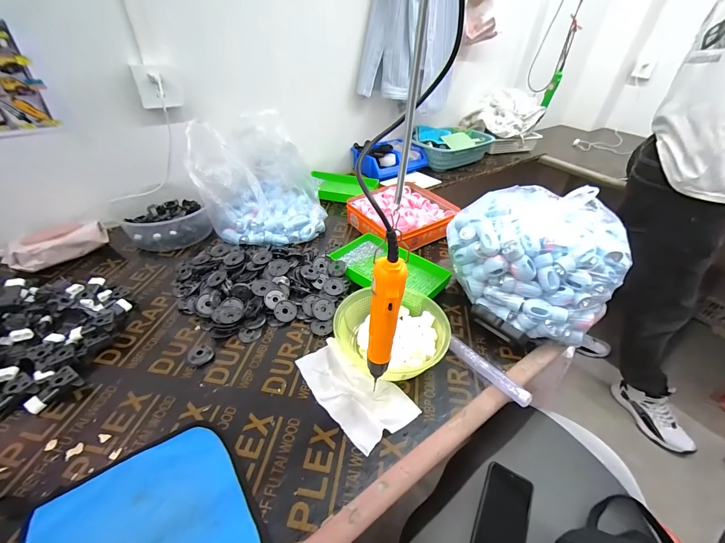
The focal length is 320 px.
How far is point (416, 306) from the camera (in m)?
0.53
